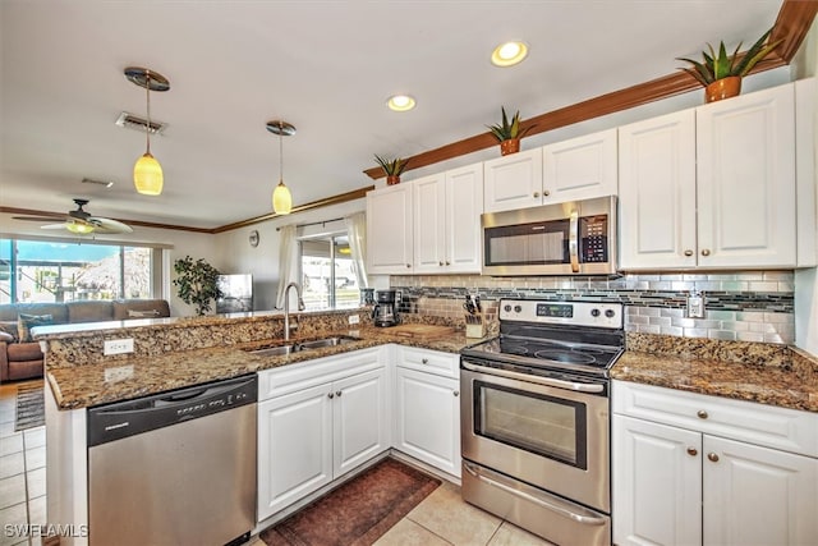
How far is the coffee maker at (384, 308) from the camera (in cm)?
303.5
